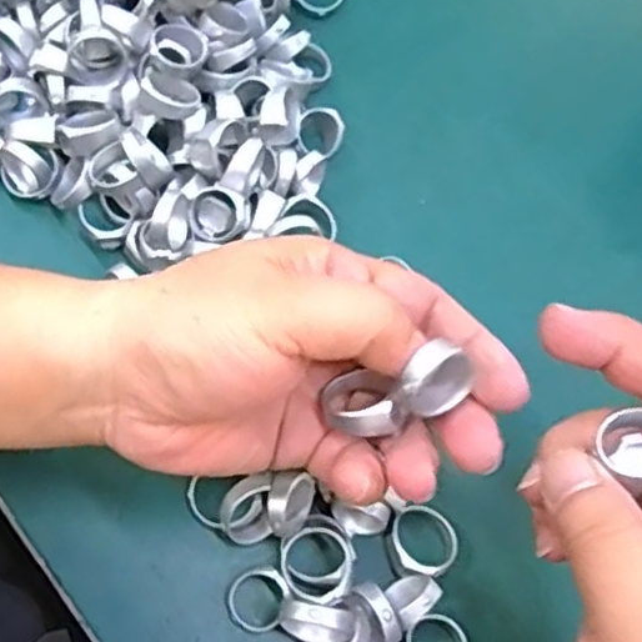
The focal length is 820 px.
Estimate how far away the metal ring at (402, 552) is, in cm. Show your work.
Edge pixels: (423, 504), (423, 576)
Actual size ≈ 2.6 cm
Size in pixels = 576 - 504 = 72 px
Distance from the camera = focal length · actual size / size in pixels = 820 · 2.6 / 72 = 29.6 cm
